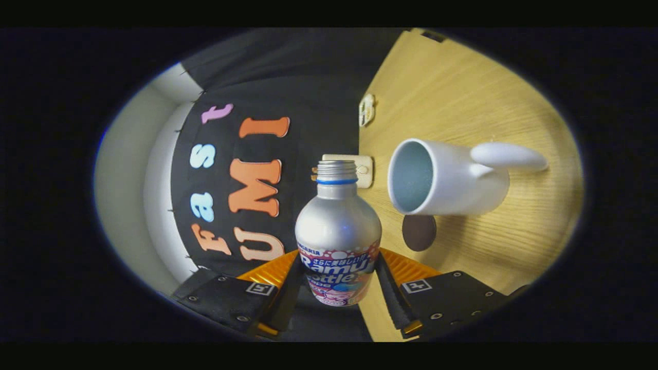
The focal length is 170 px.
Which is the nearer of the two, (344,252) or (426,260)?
(344,252)

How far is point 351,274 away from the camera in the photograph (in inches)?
4.19

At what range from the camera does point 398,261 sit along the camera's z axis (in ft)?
0.349

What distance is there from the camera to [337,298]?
0.116m

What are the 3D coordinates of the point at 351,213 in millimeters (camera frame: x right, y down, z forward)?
(12, 15, 104)

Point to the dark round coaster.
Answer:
[419, 232]

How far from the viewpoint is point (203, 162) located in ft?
1.980

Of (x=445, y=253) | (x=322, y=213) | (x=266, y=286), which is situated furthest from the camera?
(x=445, y=253)

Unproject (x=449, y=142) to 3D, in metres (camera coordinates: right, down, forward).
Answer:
(0.126, -0.062, 0.142)

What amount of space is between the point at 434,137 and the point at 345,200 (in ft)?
0.504

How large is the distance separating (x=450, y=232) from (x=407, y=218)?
0.330 feet

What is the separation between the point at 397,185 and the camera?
0.391 feet

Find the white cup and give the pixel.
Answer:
(445,177)

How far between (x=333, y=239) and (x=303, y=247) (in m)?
0.026

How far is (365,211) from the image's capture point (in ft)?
0.360

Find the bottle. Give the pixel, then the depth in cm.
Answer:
[337, 241], 9.7 cm

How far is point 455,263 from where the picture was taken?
0.405 feet

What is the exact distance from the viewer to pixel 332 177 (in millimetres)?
105

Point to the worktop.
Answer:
[514, 102]

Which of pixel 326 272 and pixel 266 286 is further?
pixel 326 272

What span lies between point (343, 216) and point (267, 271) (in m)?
0.069
